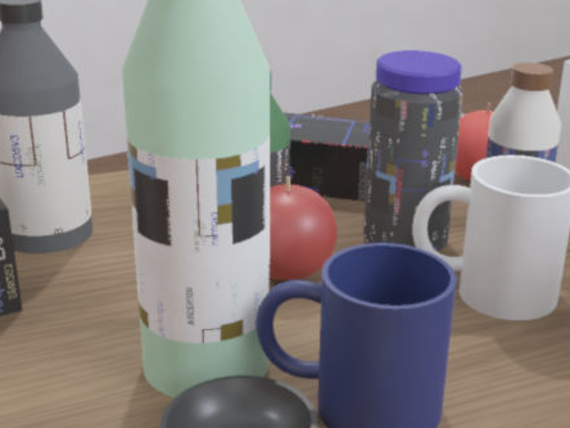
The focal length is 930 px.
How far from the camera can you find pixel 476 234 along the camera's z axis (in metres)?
0.613

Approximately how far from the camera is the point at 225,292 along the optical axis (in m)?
0.510

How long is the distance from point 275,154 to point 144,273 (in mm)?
192

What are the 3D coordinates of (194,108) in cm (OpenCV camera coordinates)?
(-4.4, -5.2, 46.2)

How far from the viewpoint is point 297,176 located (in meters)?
0.794

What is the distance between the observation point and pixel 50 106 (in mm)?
658

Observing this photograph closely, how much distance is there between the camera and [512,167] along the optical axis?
0.643 meters

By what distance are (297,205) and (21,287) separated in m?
0.199

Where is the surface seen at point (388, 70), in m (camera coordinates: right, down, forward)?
(0.072, -0.099, 0.643)

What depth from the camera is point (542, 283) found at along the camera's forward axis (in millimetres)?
610

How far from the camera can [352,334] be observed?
0.476 m

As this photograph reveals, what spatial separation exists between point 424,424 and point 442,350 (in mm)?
45

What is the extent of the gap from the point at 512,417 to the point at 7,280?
13.00 inches

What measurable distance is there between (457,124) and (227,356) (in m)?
0.251

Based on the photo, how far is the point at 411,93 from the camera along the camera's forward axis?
0.640 meters

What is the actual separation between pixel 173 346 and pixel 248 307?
0.154 ft

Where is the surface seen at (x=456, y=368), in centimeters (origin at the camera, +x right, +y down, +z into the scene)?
(10.6, 9.6, 56.8)

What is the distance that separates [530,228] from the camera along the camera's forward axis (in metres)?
0.589
